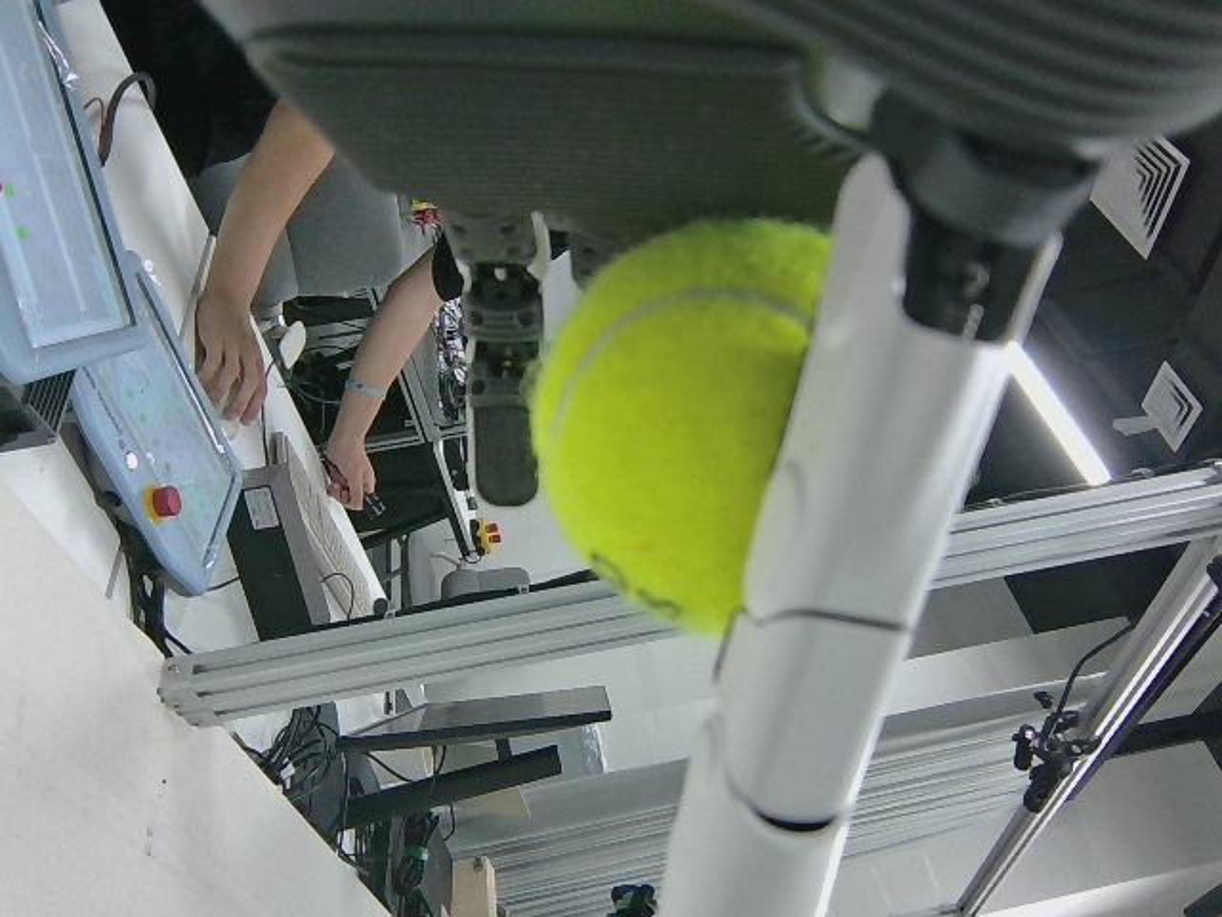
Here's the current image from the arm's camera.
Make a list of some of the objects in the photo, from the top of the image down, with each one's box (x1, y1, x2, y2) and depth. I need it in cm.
- light blue control box: [0, 0, 141, 384]; 63.9 cm
- light blue control box: [71, 256, 242, 594]; 86.0 cm
- aluminum profile beam: [160, 462, 1222, 724]; 73.0 cm

